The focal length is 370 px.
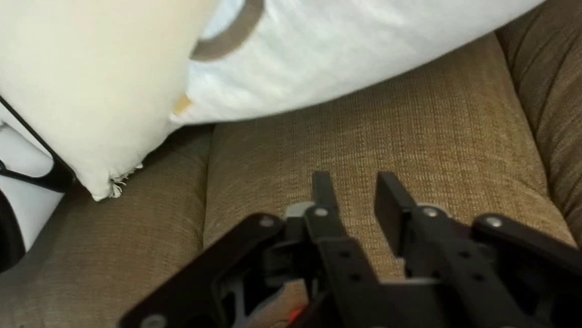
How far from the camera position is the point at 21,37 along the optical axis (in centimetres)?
48.8

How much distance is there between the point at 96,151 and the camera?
59.8cm

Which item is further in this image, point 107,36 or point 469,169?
point 107,36

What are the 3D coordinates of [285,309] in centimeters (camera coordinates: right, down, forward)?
(-0.8, 20.1, 51.5)

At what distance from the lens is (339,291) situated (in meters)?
0.084

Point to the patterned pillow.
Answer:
(352, 41)

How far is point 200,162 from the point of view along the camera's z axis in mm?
739

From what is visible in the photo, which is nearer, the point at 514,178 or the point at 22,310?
the point at 514,178

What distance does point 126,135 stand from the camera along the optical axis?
59.9cm

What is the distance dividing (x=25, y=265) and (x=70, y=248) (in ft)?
0.338

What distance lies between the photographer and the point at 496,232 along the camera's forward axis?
11.6 cm

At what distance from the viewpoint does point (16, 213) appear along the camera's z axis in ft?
1.823

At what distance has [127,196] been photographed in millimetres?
693

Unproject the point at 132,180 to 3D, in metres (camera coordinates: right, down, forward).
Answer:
(-0.306, 0.031, 0.711)

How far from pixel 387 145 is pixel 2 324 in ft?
2.394

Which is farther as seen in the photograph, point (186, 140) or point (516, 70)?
point (186, 140)

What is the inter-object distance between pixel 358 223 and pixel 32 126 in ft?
1.647

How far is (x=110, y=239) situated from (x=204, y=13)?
0.423 metres
